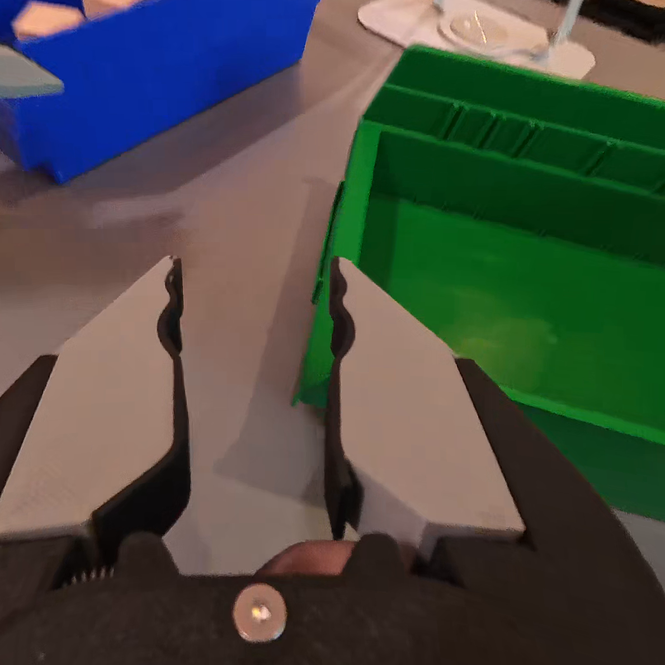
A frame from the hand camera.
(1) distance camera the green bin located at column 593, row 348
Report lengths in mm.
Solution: about 309 mm
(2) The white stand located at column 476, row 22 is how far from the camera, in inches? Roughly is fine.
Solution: about 20 in
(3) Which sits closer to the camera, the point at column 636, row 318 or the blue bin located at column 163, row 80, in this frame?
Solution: the blue bin located at column 163, row 80
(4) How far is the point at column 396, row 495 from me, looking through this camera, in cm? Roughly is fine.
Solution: about 7 cm
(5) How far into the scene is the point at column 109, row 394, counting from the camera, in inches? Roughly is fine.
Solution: about 3 in
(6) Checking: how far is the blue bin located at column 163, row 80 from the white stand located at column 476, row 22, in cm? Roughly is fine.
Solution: about 38 cm
